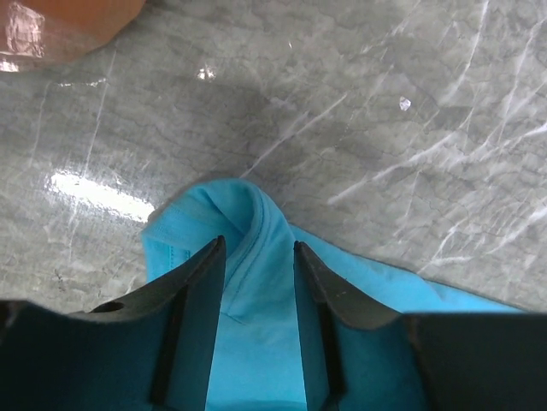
Of the point at <208, 396> and the point at <268, 205>, is the latter farther from the camera? (yes/no) No
For my depth test, please say which of the point at <339, 262> and the point at <322, 27> is the farther object. The point at <339, 262>
Q: distance between the point at <322, 27> and the point at <144, 249> (millimetres)? 138 mm
Guess how far the point at <144, 249> is from the lens. [millimetres] 165 mm
Depth to the point at <361, 143>, please. [millimetres] 179 mm
